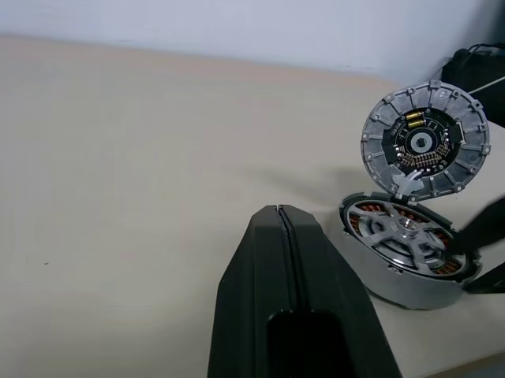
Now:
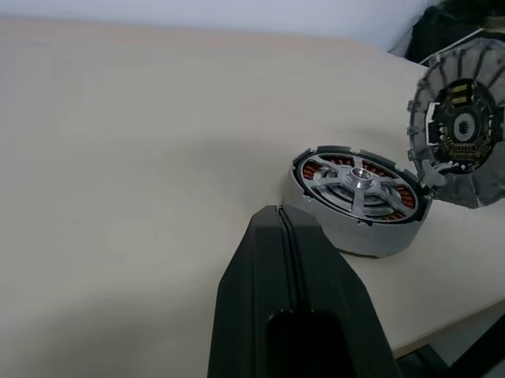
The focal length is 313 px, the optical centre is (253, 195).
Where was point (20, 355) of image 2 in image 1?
[64, 356]
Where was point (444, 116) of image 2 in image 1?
moved
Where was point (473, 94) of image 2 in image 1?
moved
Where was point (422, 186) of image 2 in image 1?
moved
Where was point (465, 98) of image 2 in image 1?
moved
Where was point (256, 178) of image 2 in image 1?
hidden
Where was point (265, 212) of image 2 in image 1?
on the gripper
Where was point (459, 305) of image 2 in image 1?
[474, 355]
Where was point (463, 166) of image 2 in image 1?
moved
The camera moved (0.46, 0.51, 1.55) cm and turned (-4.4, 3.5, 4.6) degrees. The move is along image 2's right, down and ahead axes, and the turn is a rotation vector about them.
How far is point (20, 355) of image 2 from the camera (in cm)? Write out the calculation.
Match in image 1: (64, 356)
Lens distortion: small
With the camera's turn undone = (64, 356) rotated by (4.4, -3.5, -4.6) degrees = (58, 347)
Shift in x = 58 − 20 = 38 px
Pixels from centre = 58 − 253 = -195 px
Depth = (focal length × move right − pixels from centre × move ahead) / shift = (313 × 0.46 − (-195) × 1.55) / 38 = (143.98 − (-302.25)) / 38 = 446.23 / 38 = 11.7 cm
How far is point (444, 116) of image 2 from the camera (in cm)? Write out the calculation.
Match in image 1: it moved, so can't triangulate
Estimated depth ≈ 16.8 cm
